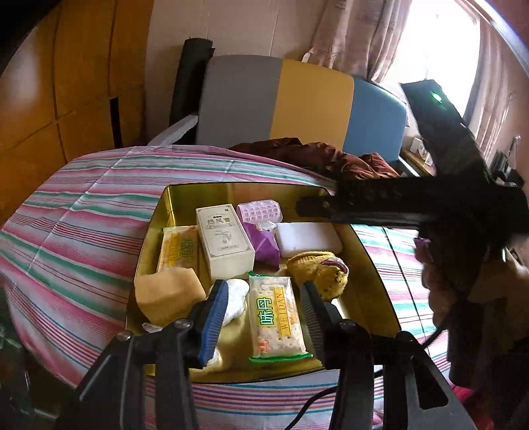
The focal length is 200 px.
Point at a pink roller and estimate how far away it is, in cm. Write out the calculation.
Pixel: (259, 211)
Endpoints: (258, 200), (260, 223)
Apparent span = sqrt((260 - 258)**2 + (223 - 200)**2) = 23 px
Actual span ~ 3.7 cm
Depth = focal length * actual span / apparent span = 200 * 3.7 / 23 = 32.2 cm
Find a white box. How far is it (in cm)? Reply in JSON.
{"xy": [225, 243], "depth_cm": 22.3}
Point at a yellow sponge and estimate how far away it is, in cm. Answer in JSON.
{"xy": [169, 294], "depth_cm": 16.1}
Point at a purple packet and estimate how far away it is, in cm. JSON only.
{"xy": [264, 246], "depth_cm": 25.2}
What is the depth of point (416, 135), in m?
1.090
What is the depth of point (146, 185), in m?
0.375
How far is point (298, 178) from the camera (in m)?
0.465
